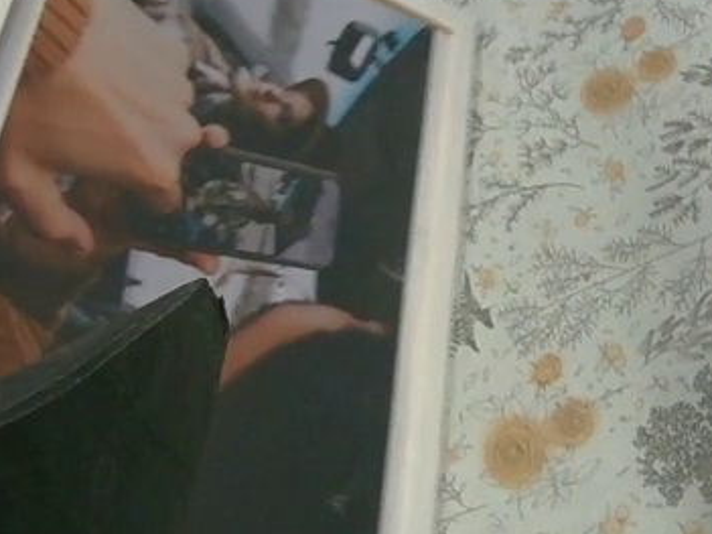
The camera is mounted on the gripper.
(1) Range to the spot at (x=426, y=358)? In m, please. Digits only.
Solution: 0.580
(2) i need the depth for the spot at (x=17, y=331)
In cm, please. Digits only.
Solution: 48.1
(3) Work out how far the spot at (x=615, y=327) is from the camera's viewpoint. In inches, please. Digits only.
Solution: 21.9
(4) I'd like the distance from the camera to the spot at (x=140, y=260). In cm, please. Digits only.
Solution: 51.9
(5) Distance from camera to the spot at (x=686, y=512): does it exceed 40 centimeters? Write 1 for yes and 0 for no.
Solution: 1
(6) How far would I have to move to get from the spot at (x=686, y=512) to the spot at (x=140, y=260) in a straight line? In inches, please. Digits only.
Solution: 13.6
